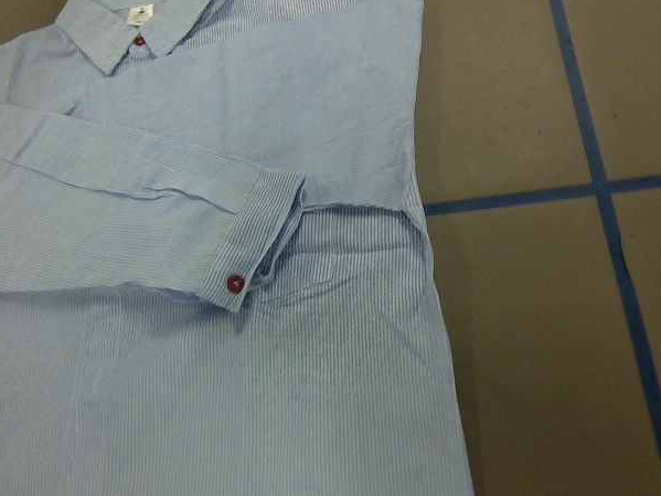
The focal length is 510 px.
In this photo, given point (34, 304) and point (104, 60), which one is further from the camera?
point (104, 60)

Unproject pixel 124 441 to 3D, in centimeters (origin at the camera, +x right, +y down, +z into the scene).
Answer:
(-14.8, 13.9, 37.1)

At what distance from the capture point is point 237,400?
0.36 metres

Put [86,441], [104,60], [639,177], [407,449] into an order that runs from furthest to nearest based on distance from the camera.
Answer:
[104,60]
[86,441]
[639,177]
[407,449]

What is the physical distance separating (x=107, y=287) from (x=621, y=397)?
14.91 inches

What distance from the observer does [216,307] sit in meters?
0.39

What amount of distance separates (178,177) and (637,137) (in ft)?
1.17

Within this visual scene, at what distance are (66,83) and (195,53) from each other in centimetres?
13.6

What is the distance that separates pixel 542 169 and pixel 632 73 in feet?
0.34

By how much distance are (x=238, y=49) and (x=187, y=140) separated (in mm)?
100

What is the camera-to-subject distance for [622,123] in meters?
0.37

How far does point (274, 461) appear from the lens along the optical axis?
0.34m

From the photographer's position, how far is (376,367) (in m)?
0.35

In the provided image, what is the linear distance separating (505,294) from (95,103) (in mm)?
404

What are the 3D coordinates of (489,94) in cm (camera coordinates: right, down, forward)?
(12.6, -12.1, 40.0)

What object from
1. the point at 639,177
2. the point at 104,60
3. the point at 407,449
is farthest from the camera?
the point at 104,60

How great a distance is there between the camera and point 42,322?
41.8 cm

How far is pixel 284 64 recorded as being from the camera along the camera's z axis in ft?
1.48

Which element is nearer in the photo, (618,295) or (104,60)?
(618,295)

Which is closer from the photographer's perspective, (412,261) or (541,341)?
(541,341)

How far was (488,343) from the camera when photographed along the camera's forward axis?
341 mm

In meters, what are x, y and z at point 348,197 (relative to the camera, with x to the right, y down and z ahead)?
(0.014, -0.039, 0.392)

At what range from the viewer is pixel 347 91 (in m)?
0.43
